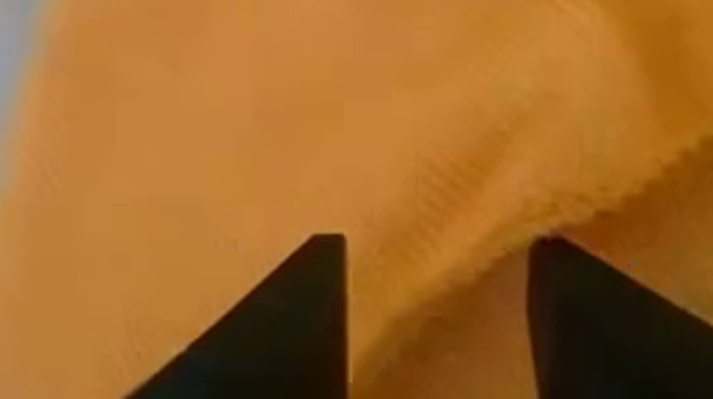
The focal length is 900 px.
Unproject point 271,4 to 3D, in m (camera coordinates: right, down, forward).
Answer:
(-0.015, -0.033, 0.151)

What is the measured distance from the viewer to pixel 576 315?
0.296 feet

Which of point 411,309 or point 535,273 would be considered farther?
point 411,309

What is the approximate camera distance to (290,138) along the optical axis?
0.14 m

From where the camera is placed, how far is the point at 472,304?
12.5 centimetres

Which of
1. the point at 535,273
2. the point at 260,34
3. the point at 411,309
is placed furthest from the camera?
the point at 260,34

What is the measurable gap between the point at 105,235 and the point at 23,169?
2.5 cm

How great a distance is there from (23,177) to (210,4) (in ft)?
0.16

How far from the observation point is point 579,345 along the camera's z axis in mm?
92

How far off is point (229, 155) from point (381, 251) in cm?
3.4

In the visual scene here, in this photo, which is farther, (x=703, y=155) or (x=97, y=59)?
(x=97, y=59)

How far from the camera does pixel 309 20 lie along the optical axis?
0.480 ft

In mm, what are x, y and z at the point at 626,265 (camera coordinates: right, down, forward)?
(35, 8, 116)

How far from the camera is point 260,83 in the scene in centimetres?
14.8

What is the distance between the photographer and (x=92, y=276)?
15.6cm

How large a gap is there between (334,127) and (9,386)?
7.5 cm

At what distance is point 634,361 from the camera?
78mm

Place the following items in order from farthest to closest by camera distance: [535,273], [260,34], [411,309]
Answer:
[260,34]
[411,309]
[535,273]

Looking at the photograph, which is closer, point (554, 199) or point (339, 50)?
point (554, 199)

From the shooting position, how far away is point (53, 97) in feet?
0.55

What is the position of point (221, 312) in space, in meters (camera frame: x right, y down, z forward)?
(-0.021, 0.017, 0.143)
